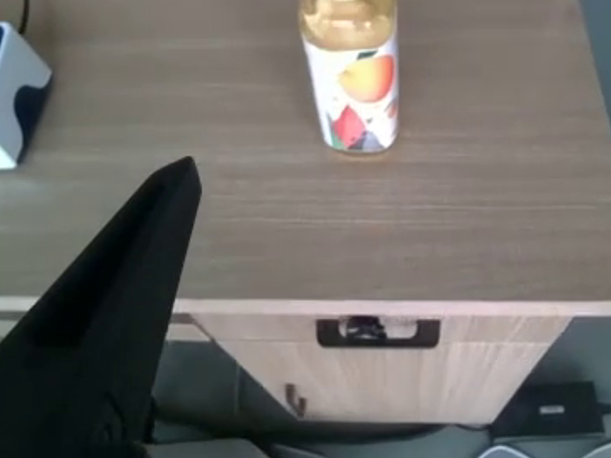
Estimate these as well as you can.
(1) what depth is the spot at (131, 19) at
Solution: 58.5 centimeters
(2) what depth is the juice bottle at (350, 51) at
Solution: 34.9 centimeters
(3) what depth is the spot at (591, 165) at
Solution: 42.2 centimeters
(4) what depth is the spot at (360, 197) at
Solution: 44.4 centimeters
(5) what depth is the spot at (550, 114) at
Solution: 45.1 centimeters
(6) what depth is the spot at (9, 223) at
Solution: 47.8 centimeters
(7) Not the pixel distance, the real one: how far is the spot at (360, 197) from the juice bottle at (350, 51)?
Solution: 13.0 centimeters
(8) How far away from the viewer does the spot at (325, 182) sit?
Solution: 45.4 centimeters
